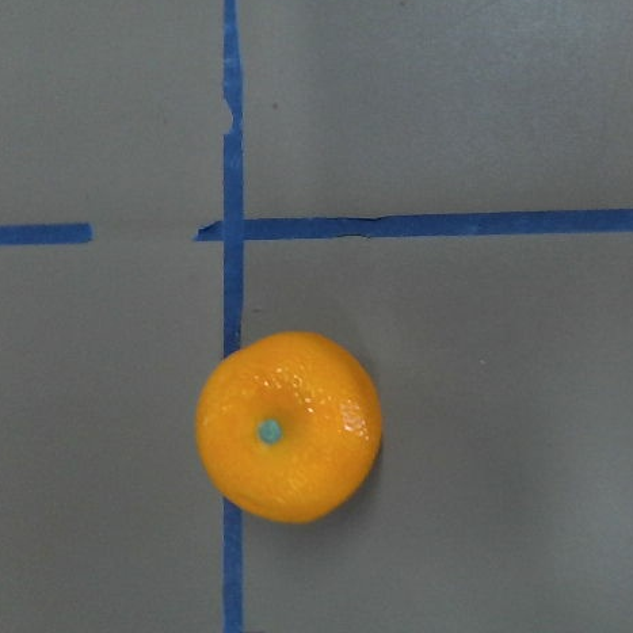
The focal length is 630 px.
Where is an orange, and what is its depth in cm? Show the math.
Pixel: (289, 412)
Edges: (206, 470), (373, 386)
Span in the image = √((373 − 206)² + (470 − 386)²) = 187 px
Physical span ≈ 7.4 cm
Distance = focal length × physical span / span in the image = 630 × 7.4 / 187 = 24.9 cm
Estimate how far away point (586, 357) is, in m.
0.274
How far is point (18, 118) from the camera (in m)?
0.307
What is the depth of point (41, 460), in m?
0.306
